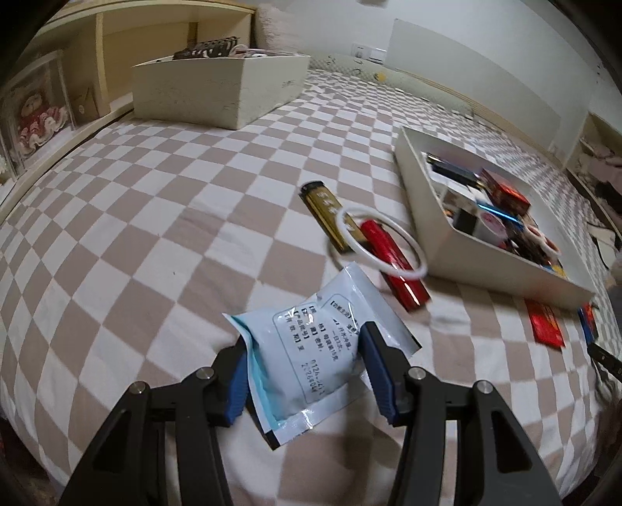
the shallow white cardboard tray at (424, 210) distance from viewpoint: 8 in
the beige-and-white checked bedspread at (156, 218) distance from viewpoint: 6 in
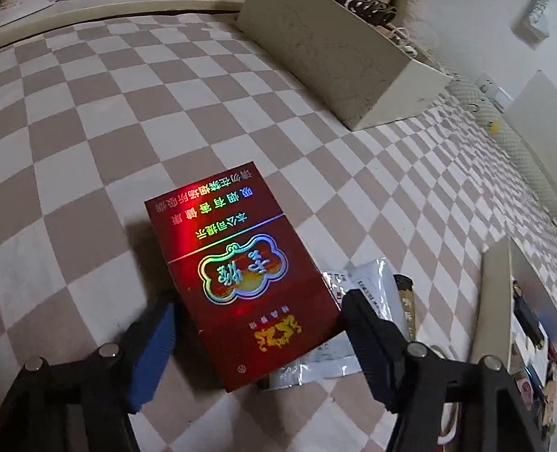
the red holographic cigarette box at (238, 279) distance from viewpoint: 4 in
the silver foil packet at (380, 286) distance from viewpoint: 6 in
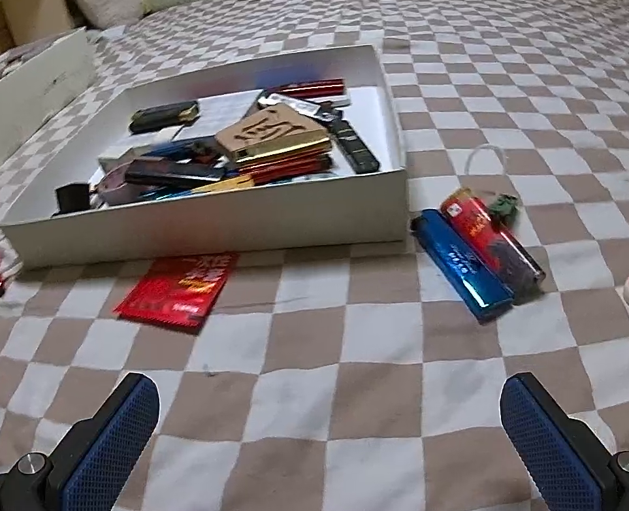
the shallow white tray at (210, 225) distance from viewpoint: 9 in
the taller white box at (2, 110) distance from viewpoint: 17 in
